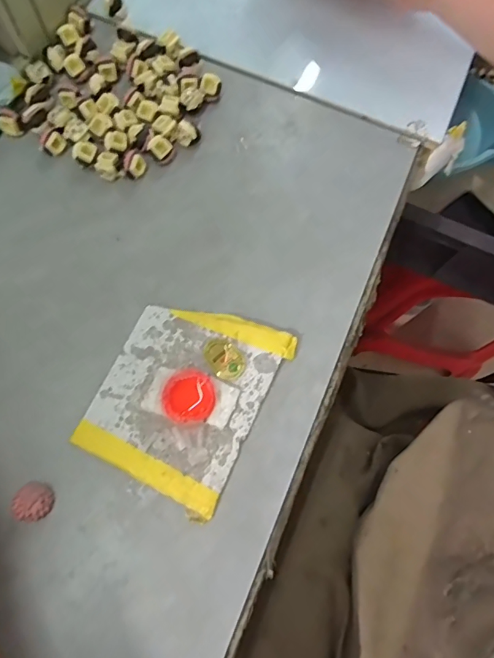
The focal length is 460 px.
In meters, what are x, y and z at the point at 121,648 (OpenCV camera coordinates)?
(-0.065, 0.165, 0.234)

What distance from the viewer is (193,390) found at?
262 mm

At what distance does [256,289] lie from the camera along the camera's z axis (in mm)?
289

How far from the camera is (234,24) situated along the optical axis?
35.1 cm

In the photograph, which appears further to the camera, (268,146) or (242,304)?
(268,146)

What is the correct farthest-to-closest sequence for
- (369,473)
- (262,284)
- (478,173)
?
(478,173)
(369,473)
(262,284)

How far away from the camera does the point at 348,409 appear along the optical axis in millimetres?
443

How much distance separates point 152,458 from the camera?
259mm

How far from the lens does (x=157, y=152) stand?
303 millimetres

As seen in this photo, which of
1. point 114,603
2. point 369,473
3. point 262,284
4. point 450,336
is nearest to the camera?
point 114,603

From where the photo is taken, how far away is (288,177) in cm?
31.1

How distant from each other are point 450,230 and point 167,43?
367 mm

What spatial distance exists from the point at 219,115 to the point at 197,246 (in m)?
0.100

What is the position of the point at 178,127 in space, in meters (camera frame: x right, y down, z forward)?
(-0.046, -0.136, 0.308)

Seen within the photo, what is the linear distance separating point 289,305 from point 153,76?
185mm

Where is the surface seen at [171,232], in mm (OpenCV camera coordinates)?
(-49, -62, 296)

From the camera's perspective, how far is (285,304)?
0.287 m

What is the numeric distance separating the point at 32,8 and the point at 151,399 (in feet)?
0.877

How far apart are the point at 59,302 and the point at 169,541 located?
156 millimetres

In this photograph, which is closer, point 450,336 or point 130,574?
point 130,574

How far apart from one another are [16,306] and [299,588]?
0.279 meters

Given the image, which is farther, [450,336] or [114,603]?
[450,336]

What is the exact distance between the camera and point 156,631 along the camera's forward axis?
0.782 feet
